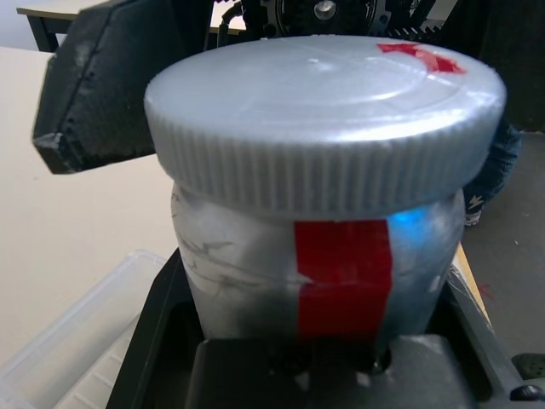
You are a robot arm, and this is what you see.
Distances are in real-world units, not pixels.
How far off is the spot at x=305, y=279 from the spot at x=217, y=278? Round it.

The estimated distance from the spot at x=305, y=279 to the spot at x=217, y=278 is 2 centimeters.

Camera-to-spot at x=476, y=362 range? Round it.

Seen from the camera, the spot at x=476, y=362 lies at a depth of 7 centimeters.

More than 10 centimeters between the camera and the spot at x=425, y=291?

nope

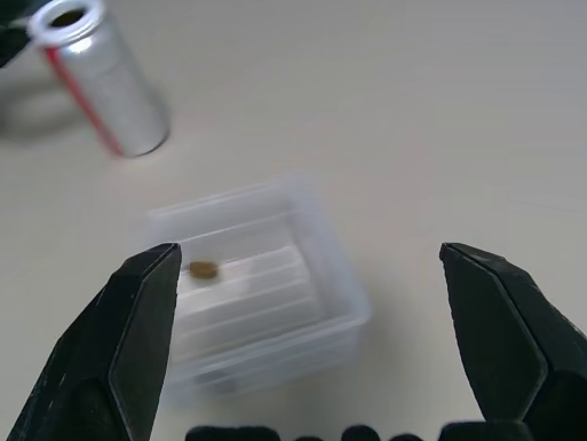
How far off is the spot at x=132, y=392 from the spot at x=523, y=136? Round it.

The estimated distance from the spot at x=132, y=392 to the spot at x=523, y=136 is 34 centimeters.

Camera-to-spot at x=523, y=136 range? Round it.

Seen from the camera, the spot at x=523, y=136 lies at a depth of 34 centimeters.

More than 4 centimeters between the camera and the spot at x=517, y=377?

yep

